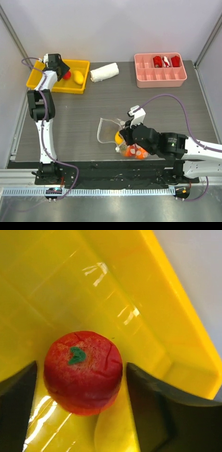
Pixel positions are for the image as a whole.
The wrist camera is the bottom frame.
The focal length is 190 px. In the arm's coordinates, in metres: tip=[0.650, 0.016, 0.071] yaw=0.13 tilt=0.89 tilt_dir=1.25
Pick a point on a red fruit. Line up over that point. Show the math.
Red fruit: at (85, 384)
Going straight down, the gripper lands at: (84, 364)
Gap right in the picture ≈ -0.010 m
Gap up in the picture ≈ -0.008 m
Picture right, in the arm's axes = (cos(yaw), sin(yaw)) = (cos(0.13), sin(0.13)) = (0.992, 0.130)
Picture up, in the arm's axes = (-sin(yaw), cos(yaw)) = (-0.130, 0.992)
Move = gap right × picture right + gap up × picture up = -0.010 × (0.992, 0.130) + (-0.008) × (-0.130, 0.992) = (-0.009, -0.009) m
Goal = tip + move = (0.650, 0.016) + (-0.009, -0.009) = (0.641, 0.007) m
Distance to move = √((-0.009)² + (-0.009)²) = 0.013 m
Lined up before the move (within 0.02 m)? 0.013 < 0.02, so yes
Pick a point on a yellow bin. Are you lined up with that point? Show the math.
Yellow bin: at (184, 322)
Going straight down, the gripper lands at: (84, 364)
Gap right in the picture ≈ 0.101 m
Gap up in the picture ≈ 0.034 m
Picture right, in the arm's axes = (cos(yaw), sin(yaw)) = (cos(0.13), sin(0.13)) = (0.992, 0.130)
Picture up, in the arm's axes = (-sin(yaw), cos(yaw)) = (-0.130, 0.992)
Move = gap right × picture right + gap up × picture up = 0.101 × (0.992, 0.130) + 0.034 × (-0.130, 0.992) = (0.096, 0.047) m
Goal = tip + move = (0.650, 0.016) + (0.096, 0.047) = (0.746, 0.063) m
Distance to move = √(0.096² + 0.047²) = 0.107 m
Lined up (within 0.02 m)? 0.107 ≥ 0.02, so no
